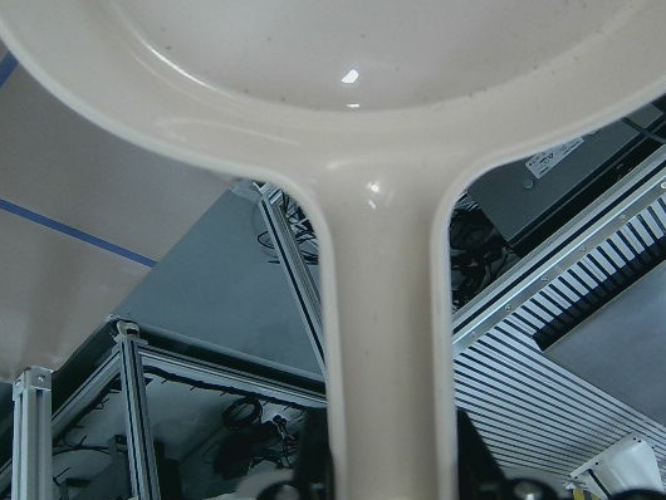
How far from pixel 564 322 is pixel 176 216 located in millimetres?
719

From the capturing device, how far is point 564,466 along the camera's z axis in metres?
1.48

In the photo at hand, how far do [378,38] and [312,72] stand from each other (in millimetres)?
23

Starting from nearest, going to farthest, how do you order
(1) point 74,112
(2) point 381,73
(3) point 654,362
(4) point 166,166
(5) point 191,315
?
(2) point 381,73 → (1) point 74,112 → (4) point 166,166 → (3) point 654,362 → (5) point 191,315

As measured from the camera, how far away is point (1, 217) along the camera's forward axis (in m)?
0.54

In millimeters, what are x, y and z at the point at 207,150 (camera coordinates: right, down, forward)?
(-32, -25, 147)

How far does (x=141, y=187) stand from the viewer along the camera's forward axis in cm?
57.0

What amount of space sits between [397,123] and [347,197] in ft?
0.12

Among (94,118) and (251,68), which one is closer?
(94,118)

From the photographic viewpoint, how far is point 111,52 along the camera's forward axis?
0.16 meters

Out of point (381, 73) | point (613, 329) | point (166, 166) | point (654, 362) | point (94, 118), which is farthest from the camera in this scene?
point (654, 362)

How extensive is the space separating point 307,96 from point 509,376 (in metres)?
1.01

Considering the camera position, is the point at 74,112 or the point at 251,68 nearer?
the point at 251,68

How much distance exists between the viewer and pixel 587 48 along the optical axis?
0.16 m

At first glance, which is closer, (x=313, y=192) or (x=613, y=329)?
(x=313, y=192)

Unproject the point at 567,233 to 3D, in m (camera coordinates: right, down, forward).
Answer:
(0.368, -0.027, 0.902)

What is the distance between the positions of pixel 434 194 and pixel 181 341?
177.3 centimetres

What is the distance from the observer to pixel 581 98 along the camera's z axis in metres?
0.15

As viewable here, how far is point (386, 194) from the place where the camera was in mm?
143

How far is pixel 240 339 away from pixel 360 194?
5.971ft

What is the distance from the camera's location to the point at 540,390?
1.16m

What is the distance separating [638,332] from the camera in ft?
3.54

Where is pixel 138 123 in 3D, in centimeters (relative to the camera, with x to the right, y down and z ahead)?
(-4.8, -3.1, 14.4)
